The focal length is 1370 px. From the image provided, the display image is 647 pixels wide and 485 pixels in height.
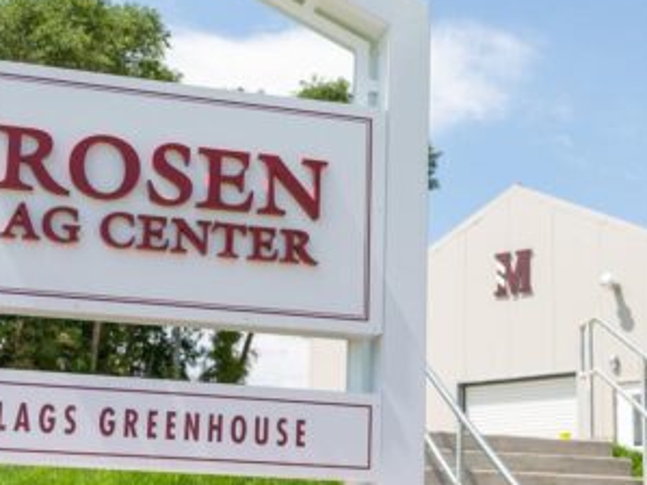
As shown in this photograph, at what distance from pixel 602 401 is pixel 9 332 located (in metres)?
10.9

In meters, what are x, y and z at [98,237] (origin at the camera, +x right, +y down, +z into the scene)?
(-0.74, -0.02, 4.68)

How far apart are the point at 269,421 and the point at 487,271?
1602 cm

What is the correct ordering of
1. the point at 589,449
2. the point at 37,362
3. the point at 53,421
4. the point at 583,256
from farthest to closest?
the point at 37,362 → the point at 583,256 → the point at 589,449 → the point at 53,421

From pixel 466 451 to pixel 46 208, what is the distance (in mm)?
5276

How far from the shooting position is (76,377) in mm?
4487

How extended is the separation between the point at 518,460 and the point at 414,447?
4810 mm

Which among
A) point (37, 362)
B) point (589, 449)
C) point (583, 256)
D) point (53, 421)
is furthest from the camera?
point (37, 362)

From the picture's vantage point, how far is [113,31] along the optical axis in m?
24.7

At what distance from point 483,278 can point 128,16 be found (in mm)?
8659

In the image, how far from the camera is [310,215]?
481cm

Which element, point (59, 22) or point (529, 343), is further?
point (59, 22)

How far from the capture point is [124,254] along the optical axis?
4677 mm

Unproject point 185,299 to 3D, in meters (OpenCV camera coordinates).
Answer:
(-0.46, 0.19, 4.67)

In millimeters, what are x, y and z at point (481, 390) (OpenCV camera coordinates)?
(2336, 2202, 20248)

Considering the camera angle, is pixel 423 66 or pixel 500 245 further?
pixel 500 245

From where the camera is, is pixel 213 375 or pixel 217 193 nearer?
pixel 217 193

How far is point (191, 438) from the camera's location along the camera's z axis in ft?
14.9

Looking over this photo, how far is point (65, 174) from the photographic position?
4.71 metres

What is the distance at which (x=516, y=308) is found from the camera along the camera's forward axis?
65.0ft

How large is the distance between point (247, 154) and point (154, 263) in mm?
494

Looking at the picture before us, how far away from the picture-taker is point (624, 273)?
18.6 m

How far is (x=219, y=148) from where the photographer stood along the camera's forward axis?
4.81m
